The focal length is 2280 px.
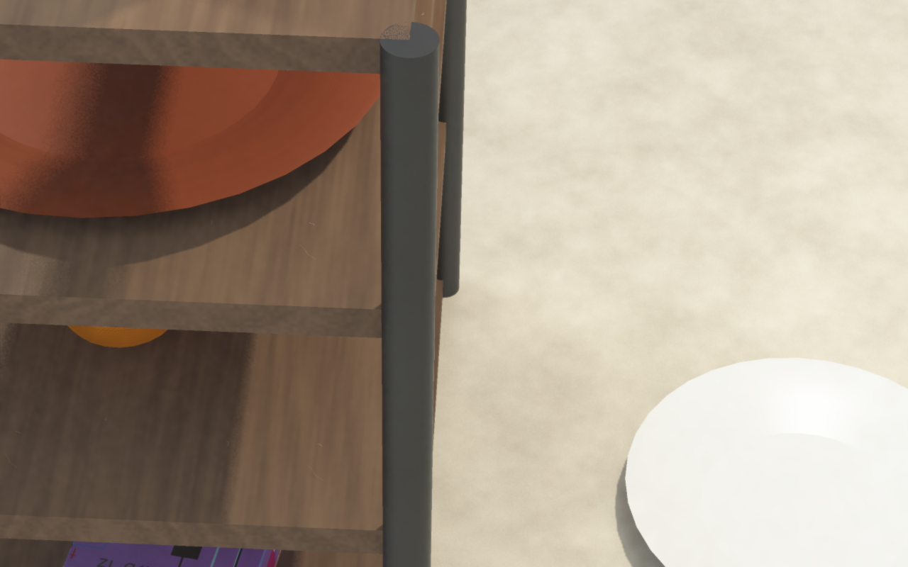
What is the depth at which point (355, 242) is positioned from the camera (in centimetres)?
94.7

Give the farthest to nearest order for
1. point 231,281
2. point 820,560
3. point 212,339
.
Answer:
point 820,560, point 212,339, point 231,281

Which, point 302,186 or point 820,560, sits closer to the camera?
point 302,186

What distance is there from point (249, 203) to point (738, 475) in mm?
549

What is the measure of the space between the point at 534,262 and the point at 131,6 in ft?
2.475

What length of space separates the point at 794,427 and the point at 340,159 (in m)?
0.553

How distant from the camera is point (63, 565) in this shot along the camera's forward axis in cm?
112.8

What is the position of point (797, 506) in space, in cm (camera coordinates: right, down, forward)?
(21.1, 13.7, 140.3)

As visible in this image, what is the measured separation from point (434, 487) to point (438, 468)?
17 millimetres

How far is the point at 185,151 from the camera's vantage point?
0.979 meters

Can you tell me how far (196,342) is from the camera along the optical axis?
1095 mm

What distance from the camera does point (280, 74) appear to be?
102.1cm

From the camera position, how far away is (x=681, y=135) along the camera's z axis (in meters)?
1.668

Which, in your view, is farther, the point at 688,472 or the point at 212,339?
the point at 688,472

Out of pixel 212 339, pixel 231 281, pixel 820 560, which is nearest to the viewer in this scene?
pixel 231 281

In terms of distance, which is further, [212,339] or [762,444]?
[762,444]

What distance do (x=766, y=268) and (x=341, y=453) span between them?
59.2 centimetres

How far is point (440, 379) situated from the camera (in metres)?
1.482

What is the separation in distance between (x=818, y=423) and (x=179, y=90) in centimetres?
58.9

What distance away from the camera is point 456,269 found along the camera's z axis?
1526 mm

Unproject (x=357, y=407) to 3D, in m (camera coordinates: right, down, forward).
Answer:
(-0.045, 0.058, 1.066)

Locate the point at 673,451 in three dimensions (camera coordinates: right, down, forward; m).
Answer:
(0.137, 0.105, 1.421)

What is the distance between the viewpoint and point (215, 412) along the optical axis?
1.062 metres
